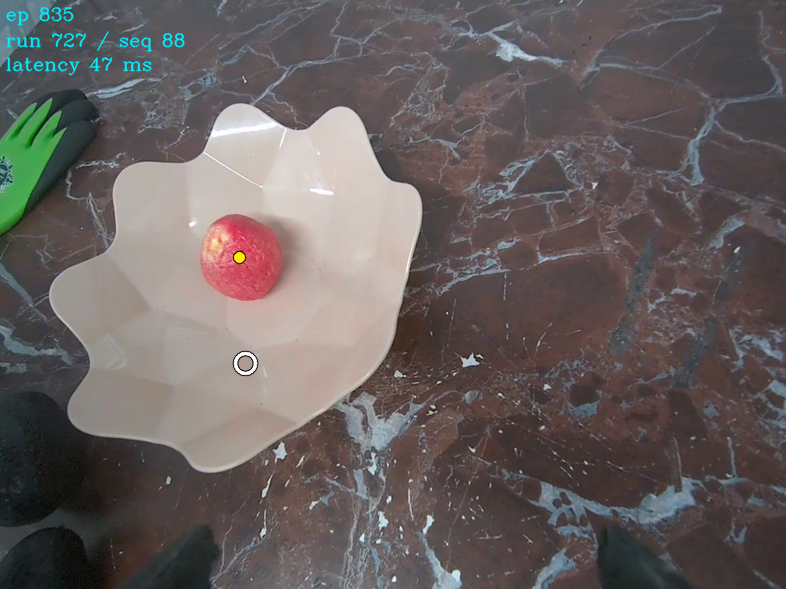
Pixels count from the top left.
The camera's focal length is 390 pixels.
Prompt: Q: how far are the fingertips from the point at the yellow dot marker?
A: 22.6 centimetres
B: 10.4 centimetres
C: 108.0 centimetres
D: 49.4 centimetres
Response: A

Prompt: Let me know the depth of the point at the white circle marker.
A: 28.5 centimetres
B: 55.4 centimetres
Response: A

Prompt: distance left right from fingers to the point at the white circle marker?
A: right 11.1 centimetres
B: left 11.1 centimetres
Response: B

